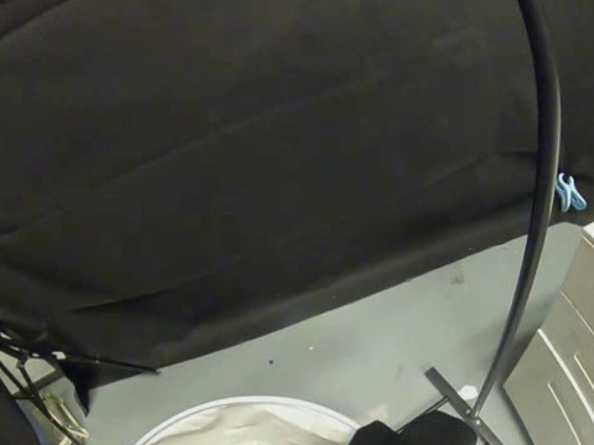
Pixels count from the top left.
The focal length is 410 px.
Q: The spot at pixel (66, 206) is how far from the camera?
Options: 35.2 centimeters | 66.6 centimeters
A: 66.6 centimeters
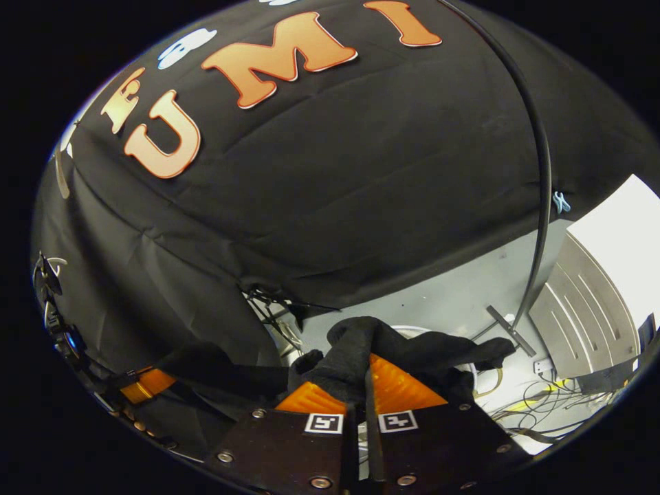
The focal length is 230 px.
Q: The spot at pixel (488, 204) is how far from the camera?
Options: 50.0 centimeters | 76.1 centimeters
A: 76.1 centimeters
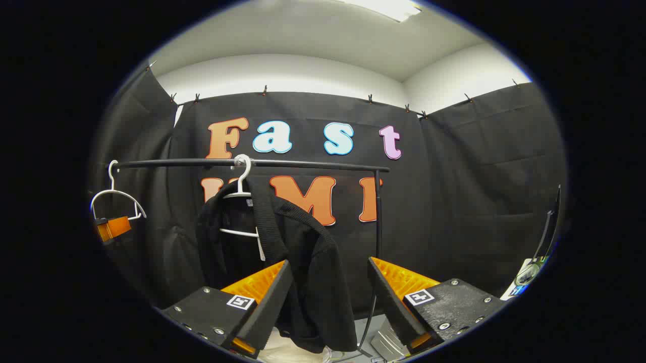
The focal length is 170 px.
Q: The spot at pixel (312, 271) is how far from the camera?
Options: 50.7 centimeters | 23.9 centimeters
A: 23.9 centimeters
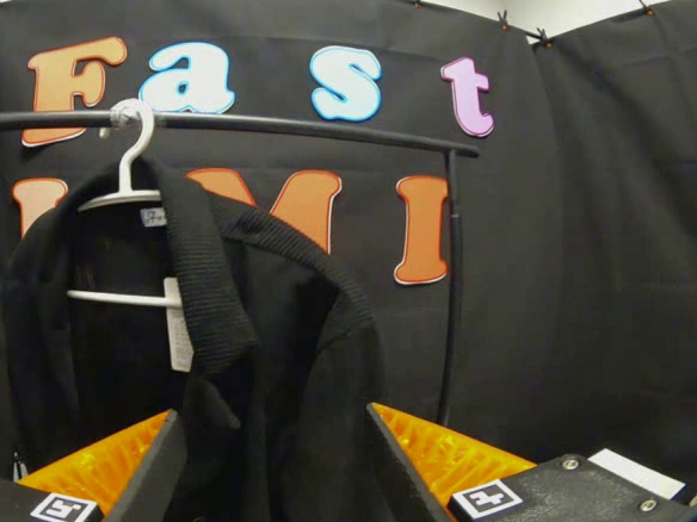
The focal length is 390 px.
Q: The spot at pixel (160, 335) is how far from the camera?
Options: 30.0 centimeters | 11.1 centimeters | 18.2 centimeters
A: 30.0 centimeters
